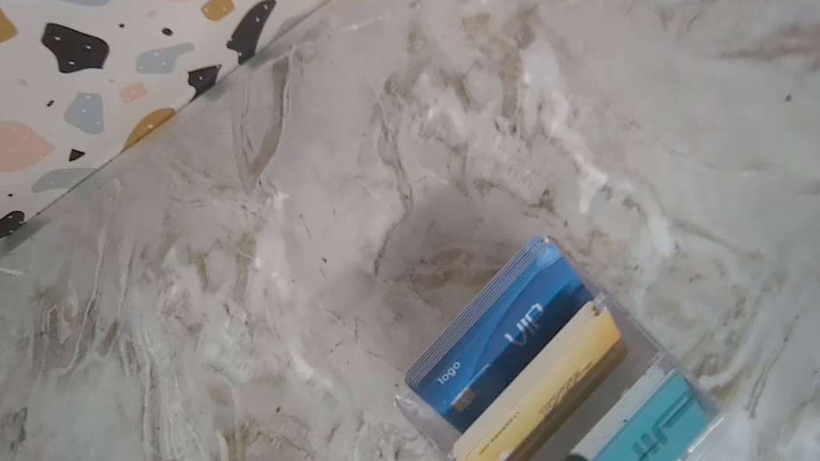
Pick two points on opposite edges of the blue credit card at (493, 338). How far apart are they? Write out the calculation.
Real size ≈ 8.7 cm
Opposite edges: (430, 405), (567, 262)
Size in the image = √((567 − 430)² + (405 − 262)²) = 198 px
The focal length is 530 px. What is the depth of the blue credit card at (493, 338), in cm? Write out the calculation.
Depth = focal length × real size / size in the image = 530 × 8.7 / 198 = 23.3 cm
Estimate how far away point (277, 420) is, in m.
0.316
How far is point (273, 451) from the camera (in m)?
0.312
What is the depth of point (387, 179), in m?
0.333
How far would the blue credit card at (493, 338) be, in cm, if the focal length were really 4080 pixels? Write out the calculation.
Depth = focal length × real size / size in the image = 4080 × 8.7 / 198 = 179.3 cm
